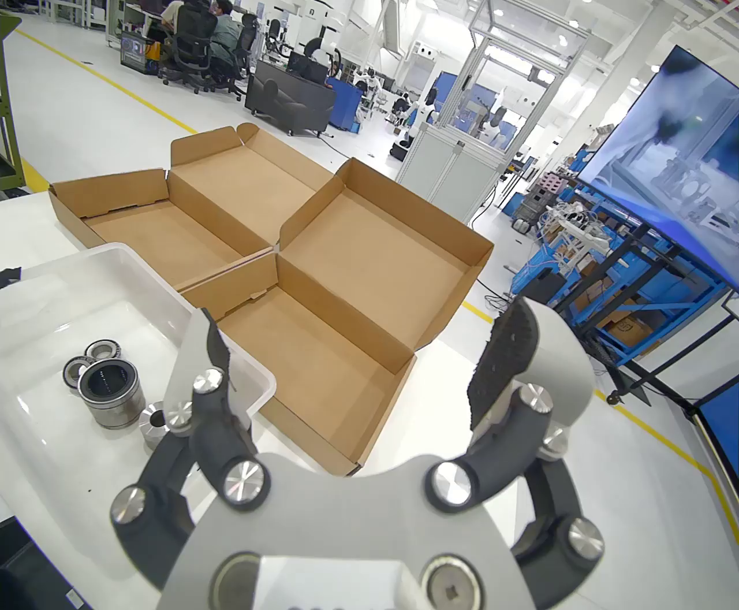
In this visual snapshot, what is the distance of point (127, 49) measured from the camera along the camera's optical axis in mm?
3302

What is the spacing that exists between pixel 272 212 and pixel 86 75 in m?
4.008

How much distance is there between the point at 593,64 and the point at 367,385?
6.323 metres

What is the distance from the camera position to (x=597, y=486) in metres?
1.382

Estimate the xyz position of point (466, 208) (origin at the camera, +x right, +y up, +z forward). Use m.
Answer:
(1.208, 0.964, 3.068)

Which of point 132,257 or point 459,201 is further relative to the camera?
point 459,201

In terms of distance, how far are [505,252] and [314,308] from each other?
373.0 cm

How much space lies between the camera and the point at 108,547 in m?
0.229

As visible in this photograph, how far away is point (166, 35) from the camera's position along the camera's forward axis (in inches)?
131.60

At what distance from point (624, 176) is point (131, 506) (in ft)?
8.314

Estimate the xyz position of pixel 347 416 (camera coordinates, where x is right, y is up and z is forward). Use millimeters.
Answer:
(-18, -182, 412)

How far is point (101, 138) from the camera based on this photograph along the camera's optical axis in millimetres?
1823

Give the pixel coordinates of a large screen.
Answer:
[664, 172]

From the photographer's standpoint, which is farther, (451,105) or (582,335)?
(451,105)

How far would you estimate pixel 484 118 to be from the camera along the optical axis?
285.8 cm

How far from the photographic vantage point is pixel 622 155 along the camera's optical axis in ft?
5.405

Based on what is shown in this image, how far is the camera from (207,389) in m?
0.082

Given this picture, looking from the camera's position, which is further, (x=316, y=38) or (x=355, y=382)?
(x=316, y=38)

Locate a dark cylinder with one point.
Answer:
[111, 391]
